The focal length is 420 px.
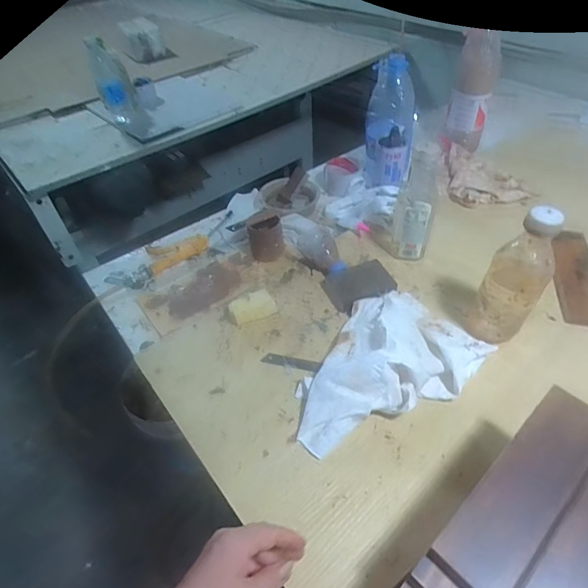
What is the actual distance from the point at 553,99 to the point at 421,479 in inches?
45.44

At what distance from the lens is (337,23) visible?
1712 mm

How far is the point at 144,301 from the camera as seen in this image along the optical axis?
28.28 inches

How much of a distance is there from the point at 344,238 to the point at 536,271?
350mm

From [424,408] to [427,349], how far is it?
0.257 ft

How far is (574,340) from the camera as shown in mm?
607

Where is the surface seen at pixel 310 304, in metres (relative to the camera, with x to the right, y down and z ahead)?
(0.027, 0.017, 0.689)

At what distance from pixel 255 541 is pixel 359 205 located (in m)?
0.67

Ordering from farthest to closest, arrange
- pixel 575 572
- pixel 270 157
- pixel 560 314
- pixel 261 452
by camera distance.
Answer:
pixel 270 157 → pixel 560 314 → pixel 261 452 → pixel 575 572

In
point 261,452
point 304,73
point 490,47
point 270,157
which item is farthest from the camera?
point 270,157

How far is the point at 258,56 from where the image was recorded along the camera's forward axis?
1518 millimetres

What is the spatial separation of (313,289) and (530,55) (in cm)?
95.3

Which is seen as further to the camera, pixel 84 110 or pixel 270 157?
pixel 270 157

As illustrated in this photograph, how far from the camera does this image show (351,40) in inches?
63.93

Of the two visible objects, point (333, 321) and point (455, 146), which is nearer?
point (333, 321)

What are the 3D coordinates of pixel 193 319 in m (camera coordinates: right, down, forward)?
(-0.165, 0.042, 0.685)

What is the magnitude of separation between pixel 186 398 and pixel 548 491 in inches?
16.94

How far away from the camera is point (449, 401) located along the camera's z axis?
55.1 cm

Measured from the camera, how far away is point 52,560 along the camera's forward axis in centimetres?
136.2

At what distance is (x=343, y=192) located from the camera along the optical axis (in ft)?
2.95

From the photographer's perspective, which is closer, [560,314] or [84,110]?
[560,314]

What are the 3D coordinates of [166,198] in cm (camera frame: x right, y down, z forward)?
(-44.2, -33.1, 144.5)

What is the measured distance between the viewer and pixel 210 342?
2.101 feet
